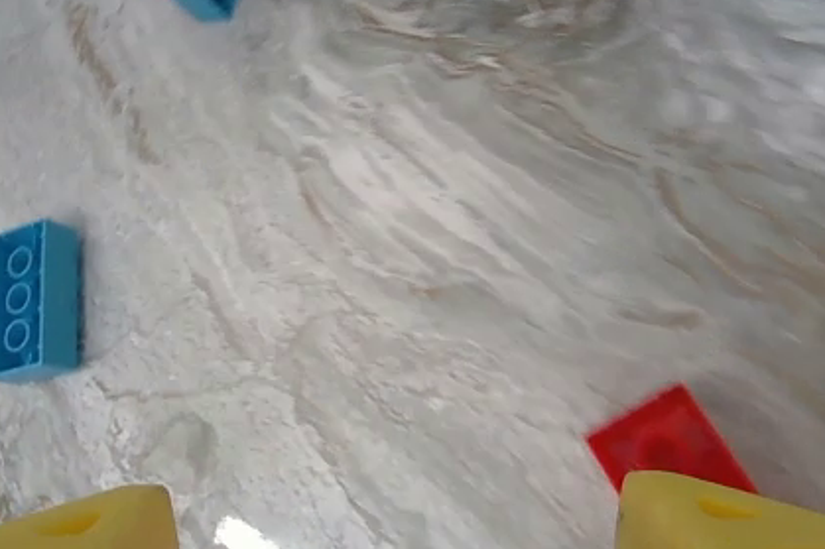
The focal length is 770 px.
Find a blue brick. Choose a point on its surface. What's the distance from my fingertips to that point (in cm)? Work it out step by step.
Where the fingertips would meet: pixel (395, 514), depth ~ 9.3 cm
Blue brick: pixel (32, 300), depth ~ 31.6 cm
Ahead = object depth - fingertip depth = 31.6 - 9.3 = 22.3 cm
Right of the fingertips ~ -14.8 cm
Down from the fingertips ~ -0.4 cm
Straight-line distance = sqrt(ahead**2 + right**2 + down**2) = sqrt(22.3**2 + (-14.8)**2 + (-0.4)**2) = 26.8 cm
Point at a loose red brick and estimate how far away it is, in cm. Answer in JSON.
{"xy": [670, 439], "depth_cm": 21.0}
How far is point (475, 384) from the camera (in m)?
0.26
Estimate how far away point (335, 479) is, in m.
0.27
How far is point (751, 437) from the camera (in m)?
0.22
